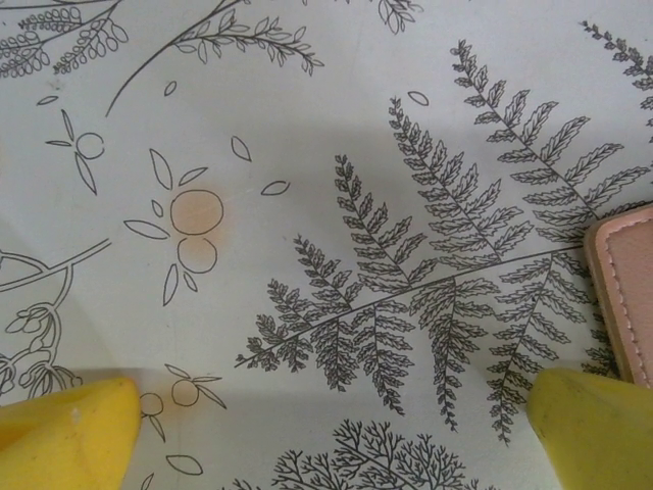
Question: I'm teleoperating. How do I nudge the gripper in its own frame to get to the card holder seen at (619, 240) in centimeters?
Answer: right by 6.1 cm / up by 3.6 cm / forward by 0.8 cm

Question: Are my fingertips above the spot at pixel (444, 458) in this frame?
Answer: yes

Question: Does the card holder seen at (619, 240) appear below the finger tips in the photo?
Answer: no

